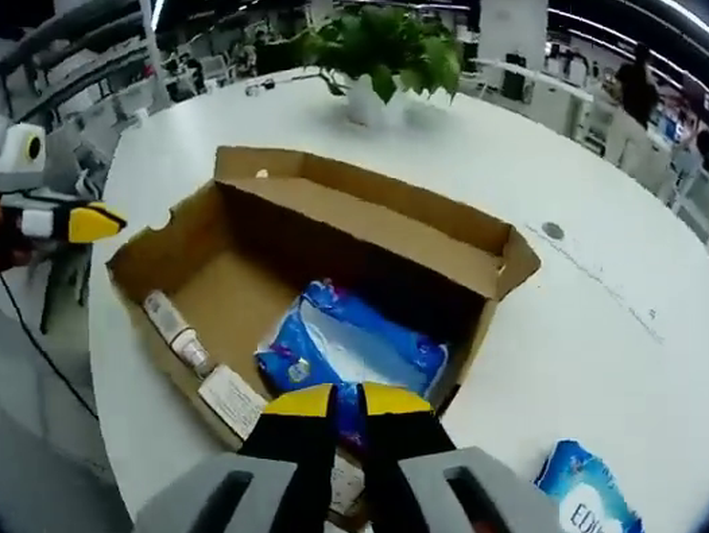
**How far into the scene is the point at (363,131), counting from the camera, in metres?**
Approximately 0.562 metres.

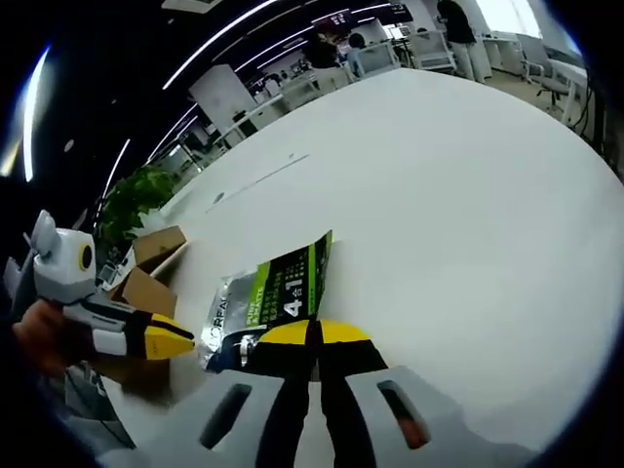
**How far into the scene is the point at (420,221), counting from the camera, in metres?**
Approximately 0.155 metres.

